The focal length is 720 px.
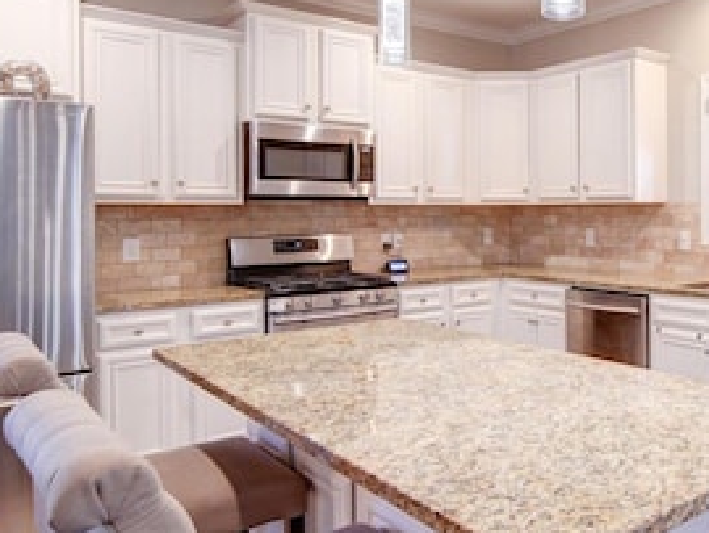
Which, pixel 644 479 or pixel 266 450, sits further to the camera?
pixel 266 450

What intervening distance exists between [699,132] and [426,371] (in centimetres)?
302

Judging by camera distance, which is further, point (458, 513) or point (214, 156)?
point (214, 156)

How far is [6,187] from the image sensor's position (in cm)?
333

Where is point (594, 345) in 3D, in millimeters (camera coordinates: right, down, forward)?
(1414, 463, 4058)

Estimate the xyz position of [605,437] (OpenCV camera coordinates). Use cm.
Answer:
(48, 32, 132)

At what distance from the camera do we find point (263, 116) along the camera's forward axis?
4273 millimetres

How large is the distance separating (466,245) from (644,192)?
1.65 metres

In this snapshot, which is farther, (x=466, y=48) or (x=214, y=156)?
(x=466, y=48)

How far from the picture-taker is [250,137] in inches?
169

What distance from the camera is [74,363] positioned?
11.4 feet

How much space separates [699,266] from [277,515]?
3145 millimetres

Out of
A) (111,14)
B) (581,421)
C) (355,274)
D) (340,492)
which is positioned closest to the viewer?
(581,421)

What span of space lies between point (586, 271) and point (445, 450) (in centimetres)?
378

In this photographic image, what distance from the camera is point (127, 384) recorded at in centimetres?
382

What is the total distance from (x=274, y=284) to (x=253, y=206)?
2.06 ft

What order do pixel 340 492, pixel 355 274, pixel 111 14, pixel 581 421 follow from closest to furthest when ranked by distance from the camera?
pixel 581 421 < pixel 340 492 < pixel 111 14 < pixel 355 274

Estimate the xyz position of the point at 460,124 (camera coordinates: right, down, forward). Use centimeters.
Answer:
(78, -102, 507)

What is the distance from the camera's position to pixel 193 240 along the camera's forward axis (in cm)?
456

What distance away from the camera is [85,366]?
3514mm

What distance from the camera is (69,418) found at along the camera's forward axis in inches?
50.6

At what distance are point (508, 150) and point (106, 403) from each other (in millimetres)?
2901

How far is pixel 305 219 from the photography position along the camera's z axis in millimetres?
4873
